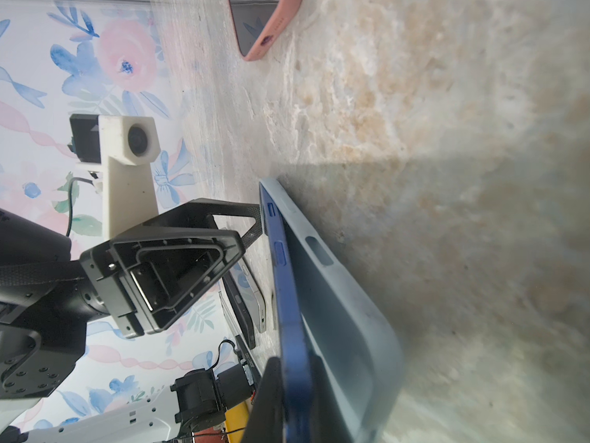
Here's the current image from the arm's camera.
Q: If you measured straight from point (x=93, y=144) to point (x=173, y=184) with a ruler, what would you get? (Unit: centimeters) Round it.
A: 55
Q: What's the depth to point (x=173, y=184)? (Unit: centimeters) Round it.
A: 70
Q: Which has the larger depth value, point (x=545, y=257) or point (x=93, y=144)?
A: point (x=93, y=144)
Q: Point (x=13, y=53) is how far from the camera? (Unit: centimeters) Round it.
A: 53
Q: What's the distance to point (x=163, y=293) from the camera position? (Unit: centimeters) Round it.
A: 18
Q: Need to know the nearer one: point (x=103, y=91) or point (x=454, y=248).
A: point (x=454, y=248)
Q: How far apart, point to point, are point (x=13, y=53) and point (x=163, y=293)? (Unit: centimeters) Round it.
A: 71
